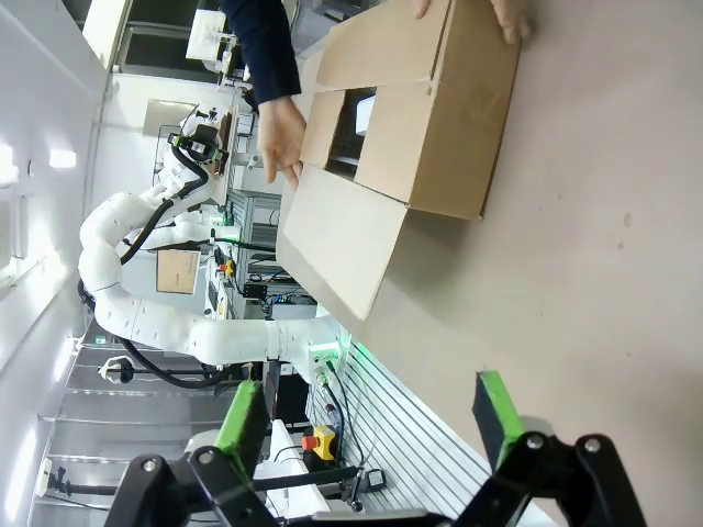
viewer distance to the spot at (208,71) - 14 feet
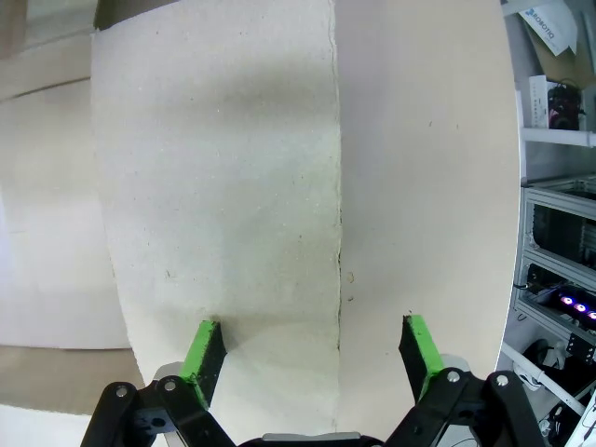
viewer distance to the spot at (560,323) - 3 feet
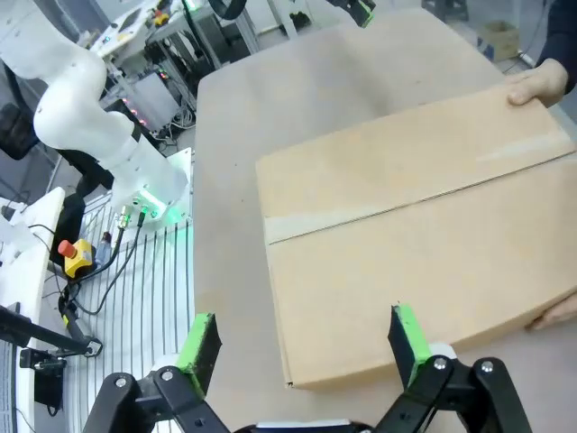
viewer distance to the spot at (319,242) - 1 foot
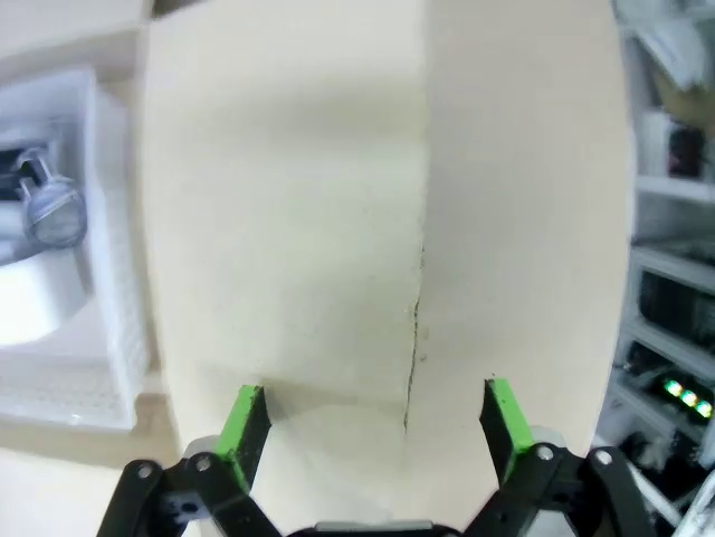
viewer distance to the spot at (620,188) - 1 foot
